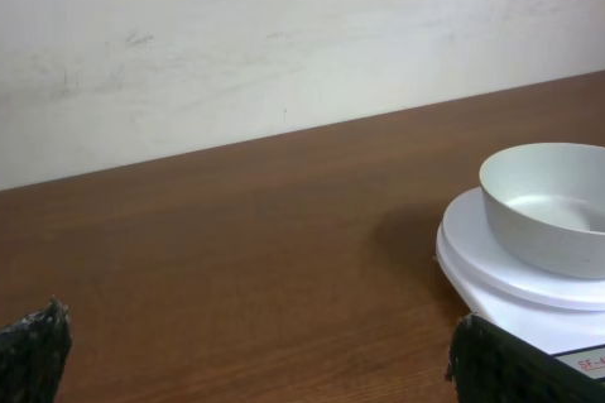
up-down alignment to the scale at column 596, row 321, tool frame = Down: 11.2 centimetres.
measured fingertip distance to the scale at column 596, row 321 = 26.3 centimetres.
